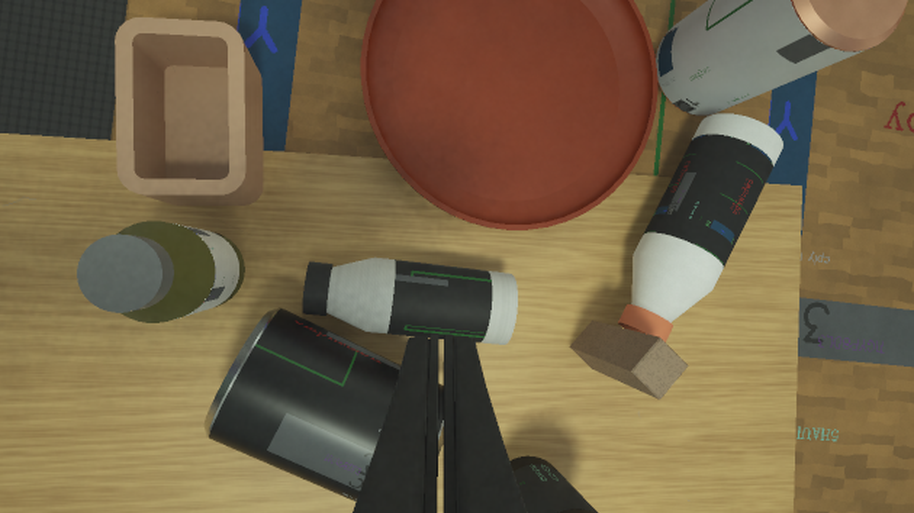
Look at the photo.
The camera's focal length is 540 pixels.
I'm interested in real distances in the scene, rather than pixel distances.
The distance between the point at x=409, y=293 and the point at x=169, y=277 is 12 cm.
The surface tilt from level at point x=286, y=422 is 7 degrees.
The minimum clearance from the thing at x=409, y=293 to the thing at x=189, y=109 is 5 cm.
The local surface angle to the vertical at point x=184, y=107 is 90 degrees.
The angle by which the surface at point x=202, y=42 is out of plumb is 1 degree.
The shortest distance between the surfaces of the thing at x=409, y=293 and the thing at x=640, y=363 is 5 cm.
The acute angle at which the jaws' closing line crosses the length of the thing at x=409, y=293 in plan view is 6 degrees.
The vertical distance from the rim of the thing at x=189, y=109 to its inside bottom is 4 cm.
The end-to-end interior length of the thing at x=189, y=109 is 7 cm.
